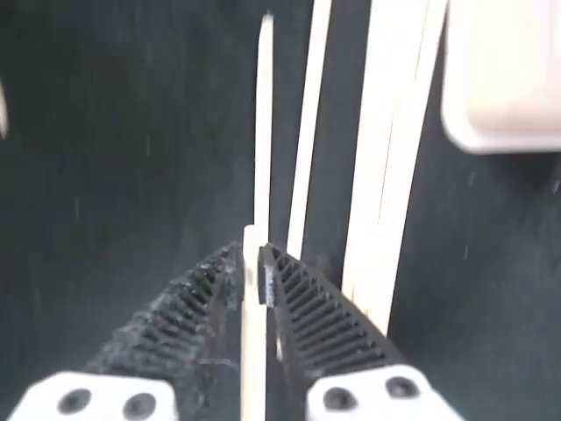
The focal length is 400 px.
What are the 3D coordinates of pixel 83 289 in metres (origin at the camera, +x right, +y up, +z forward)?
(-0.076, -0.034, 0.159)

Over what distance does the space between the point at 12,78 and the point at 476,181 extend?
189 mm

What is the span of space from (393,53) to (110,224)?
132mm

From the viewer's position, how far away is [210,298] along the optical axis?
0.104 m

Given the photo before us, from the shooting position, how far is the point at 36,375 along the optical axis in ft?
0.532

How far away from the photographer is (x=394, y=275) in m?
0.175

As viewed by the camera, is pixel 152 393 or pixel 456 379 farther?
pixel 456 379

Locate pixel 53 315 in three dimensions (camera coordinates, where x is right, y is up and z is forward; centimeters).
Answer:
(-8.8, -4.4, 15.9)

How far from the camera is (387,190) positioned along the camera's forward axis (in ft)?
0.557

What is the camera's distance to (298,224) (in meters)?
0.166

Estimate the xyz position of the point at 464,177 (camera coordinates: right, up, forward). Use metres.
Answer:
(0.082, 0.012, 0.173)

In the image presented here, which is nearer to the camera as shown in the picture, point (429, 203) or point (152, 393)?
point (152, 393)

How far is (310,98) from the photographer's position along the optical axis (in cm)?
16.0

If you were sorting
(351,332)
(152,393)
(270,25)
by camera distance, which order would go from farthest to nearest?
(270,25) > (351,332) > (152,393)

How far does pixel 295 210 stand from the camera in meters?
0.166

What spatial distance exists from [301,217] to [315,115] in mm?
42

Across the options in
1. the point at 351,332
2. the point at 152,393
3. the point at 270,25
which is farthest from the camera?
the point at 270,25

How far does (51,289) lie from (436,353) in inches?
6.61

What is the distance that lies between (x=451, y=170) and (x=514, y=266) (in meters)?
0.055

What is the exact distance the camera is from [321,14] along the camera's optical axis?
15.6 cm

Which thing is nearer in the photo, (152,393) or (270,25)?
(152,393)

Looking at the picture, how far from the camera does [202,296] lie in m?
0.105

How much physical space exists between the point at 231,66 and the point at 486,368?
0.178 metres
